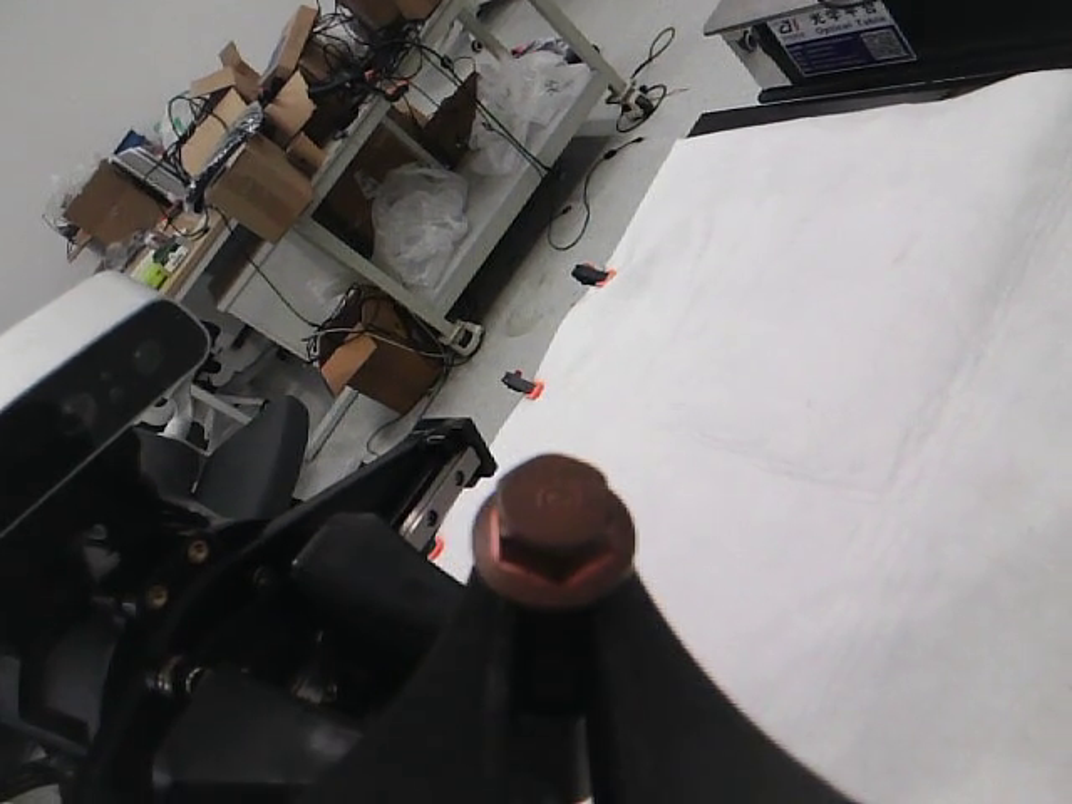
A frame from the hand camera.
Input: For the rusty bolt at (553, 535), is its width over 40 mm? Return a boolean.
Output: false
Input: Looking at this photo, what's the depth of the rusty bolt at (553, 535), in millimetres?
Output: The rusty bolt at (553, 535) appears at a camera distance of 98 mm.
